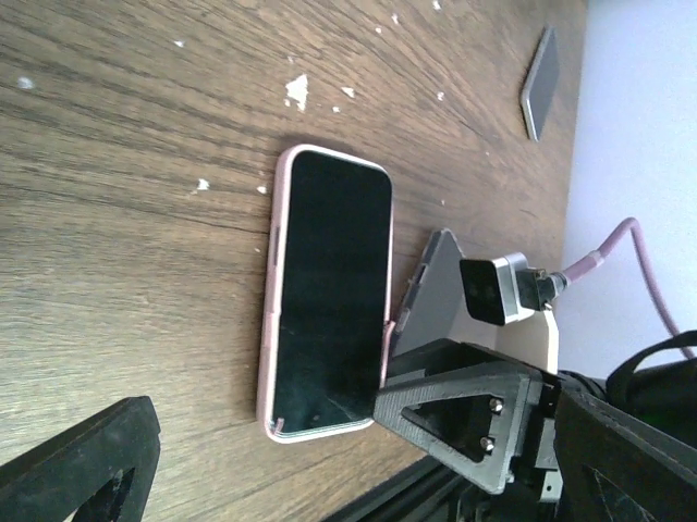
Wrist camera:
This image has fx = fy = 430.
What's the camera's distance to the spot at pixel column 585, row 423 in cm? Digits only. 8.2
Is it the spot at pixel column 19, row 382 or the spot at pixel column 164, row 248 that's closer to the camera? spot at pixel column 19, row 382
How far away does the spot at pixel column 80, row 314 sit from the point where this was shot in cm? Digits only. 15.3
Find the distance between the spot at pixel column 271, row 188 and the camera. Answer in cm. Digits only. 21.7
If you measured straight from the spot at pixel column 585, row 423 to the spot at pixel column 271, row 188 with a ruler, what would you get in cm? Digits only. 17.5
